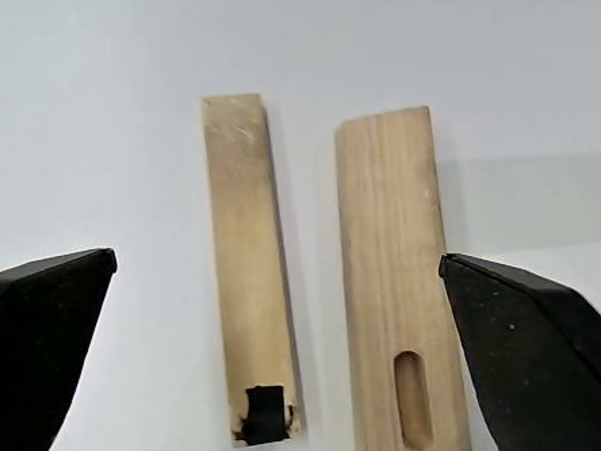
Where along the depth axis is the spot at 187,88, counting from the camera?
0.180 metres
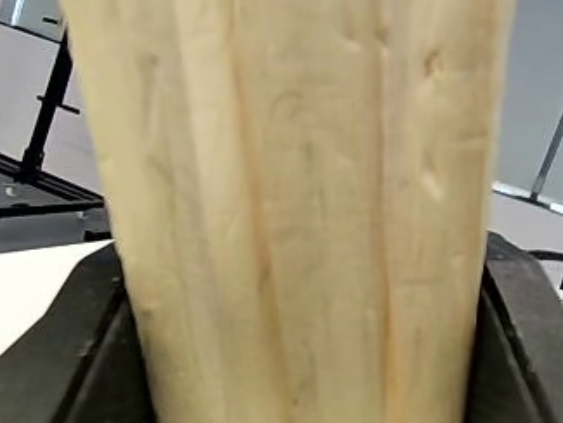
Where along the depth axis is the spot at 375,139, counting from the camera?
0.056 metres
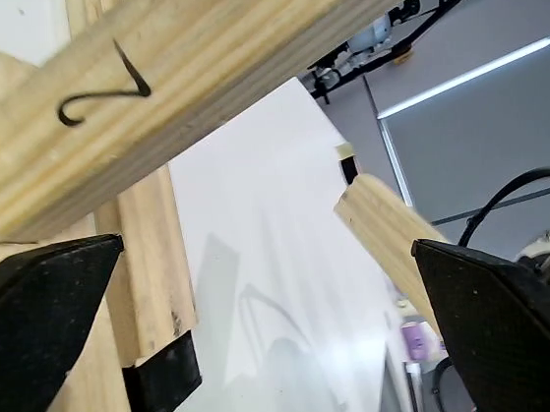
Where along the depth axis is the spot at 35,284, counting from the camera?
0.064 metres
